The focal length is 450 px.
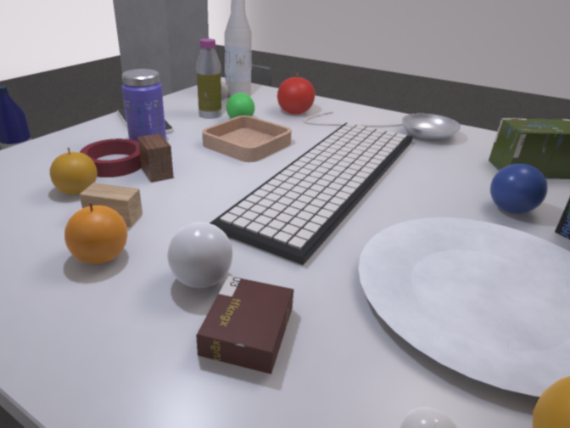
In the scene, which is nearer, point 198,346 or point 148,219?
point 198,346

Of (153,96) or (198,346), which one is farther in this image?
(153,96)

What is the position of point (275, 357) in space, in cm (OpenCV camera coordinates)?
(-0.9, 12.1, 37.9)

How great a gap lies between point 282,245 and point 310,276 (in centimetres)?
4.8

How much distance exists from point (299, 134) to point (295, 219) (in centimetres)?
33.3

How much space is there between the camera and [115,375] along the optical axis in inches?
14.22

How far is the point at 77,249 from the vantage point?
45.1cm

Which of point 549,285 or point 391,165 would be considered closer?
point 549,285

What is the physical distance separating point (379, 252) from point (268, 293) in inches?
6.10

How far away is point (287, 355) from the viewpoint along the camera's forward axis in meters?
0.393

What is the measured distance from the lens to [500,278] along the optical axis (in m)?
0.499

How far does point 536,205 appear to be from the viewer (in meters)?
0.600

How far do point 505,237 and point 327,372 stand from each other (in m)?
0.304

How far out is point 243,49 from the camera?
970 millimetres

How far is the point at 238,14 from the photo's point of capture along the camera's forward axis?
944 millimetres

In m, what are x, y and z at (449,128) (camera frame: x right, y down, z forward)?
(0.309, -0.161, 0.872)

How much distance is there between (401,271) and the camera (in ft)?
1.620
